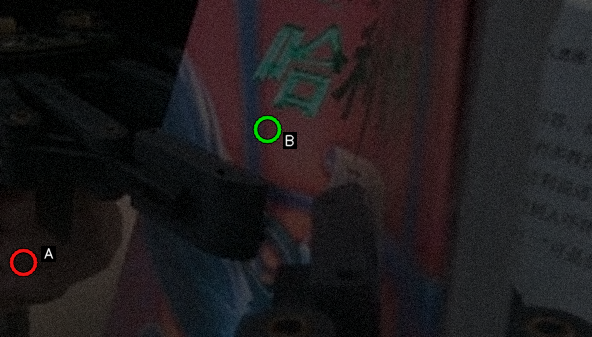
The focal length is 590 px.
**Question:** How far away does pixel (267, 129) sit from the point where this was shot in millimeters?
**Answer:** 186

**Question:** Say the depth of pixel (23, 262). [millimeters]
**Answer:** 232

